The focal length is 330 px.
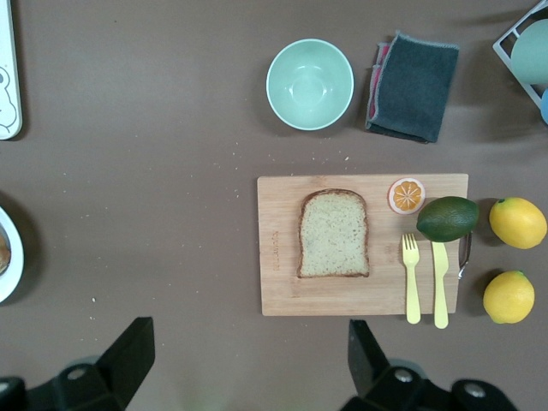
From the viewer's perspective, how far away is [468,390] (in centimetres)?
9.5

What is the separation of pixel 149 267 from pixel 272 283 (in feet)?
0.71

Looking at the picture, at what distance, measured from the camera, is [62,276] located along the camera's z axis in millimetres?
580

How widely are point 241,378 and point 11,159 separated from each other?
0.55 metres

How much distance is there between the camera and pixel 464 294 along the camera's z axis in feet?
1.85

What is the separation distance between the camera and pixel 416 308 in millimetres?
552

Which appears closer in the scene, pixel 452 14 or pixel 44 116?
pixel 452 14

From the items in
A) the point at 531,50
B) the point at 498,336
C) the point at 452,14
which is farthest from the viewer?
the point at 498,336

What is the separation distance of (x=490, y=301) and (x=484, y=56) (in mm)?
382

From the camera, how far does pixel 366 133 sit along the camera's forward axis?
1.695 feet

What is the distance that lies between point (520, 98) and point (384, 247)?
0.31 meters

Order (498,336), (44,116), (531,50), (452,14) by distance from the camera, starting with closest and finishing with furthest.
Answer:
(531,50) < (452,14) < (44,116) < (498,336)

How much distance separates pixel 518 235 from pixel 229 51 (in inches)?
20.22

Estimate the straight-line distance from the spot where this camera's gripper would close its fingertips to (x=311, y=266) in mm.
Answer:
373

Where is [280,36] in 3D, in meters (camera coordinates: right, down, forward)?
(0.006, -0.255, 0.494)

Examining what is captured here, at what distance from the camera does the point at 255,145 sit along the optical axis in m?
0.53

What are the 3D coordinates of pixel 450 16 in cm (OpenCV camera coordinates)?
(25.6, -28.0, 48.2)

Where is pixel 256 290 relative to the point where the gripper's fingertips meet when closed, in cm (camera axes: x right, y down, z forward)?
(-2.4, 8.6, 41.1)

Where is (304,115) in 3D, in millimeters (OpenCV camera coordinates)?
(42, -137, 493)

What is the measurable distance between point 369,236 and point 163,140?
1.196ft

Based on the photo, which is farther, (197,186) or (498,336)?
(498,336)

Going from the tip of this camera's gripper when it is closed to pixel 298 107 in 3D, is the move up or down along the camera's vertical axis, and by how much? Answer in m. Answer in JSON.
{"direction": "up", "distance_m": 0.209}

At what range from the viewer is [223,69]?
1.657 ft

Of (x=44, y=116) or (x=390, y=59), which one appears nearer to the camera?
(x=390, y=59)

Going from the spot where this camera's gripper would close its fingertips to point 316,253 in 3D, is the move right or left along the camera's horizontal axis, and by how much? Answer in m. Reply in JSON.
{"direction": "right", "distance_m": 0.074}

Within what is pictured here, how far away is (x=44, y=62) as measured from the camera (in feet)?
1.67

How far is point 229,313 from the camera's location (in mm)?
584
